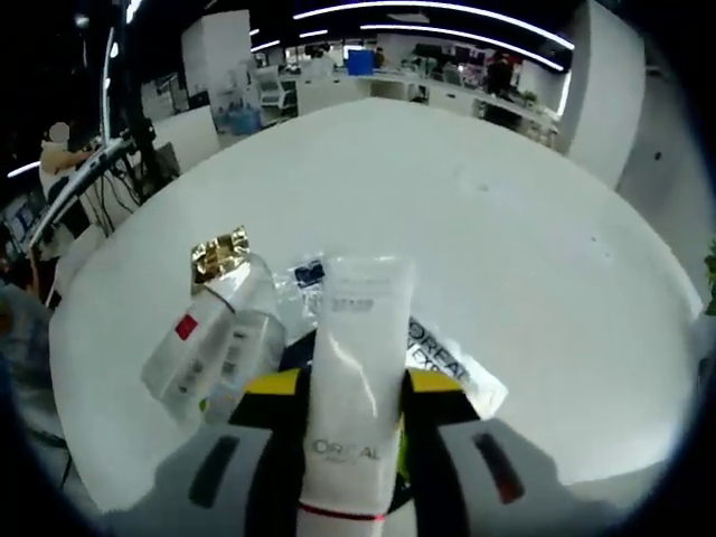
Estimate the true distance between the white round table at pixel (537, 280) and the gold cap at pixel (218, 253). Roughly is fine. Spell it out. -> two hundred ninety-six millimetres
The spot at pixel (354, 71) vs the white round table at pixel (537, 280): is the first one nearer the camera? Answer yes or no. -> no
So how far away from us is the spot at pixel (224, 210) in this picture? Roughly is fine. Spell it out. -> two hundred thirty-eight millimetres
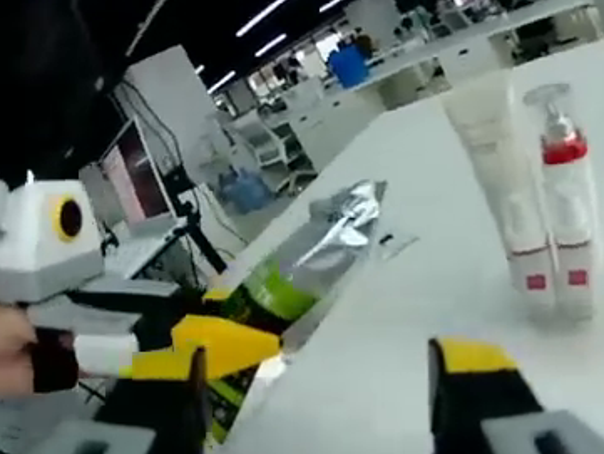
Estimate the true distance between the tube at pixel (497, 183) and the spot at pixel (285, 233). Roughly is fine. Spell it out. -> five hundred twenty-eight millimetres
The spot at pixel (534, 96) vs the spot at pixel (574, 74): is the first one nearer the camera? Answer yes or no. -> yes
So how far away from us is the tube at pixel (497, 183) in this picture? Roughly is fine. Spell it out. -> two hundred thirty-six millimetres
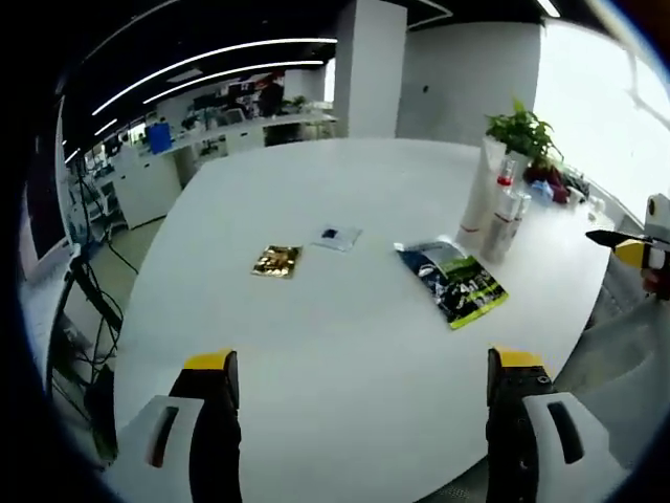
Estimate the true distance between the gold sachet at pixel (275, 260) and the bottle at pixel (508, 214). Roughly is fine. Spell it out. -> three hundred fifty-two millimetres
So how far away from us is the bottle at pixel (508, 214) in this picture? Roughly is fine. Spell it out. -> two hundred seventy millimetres
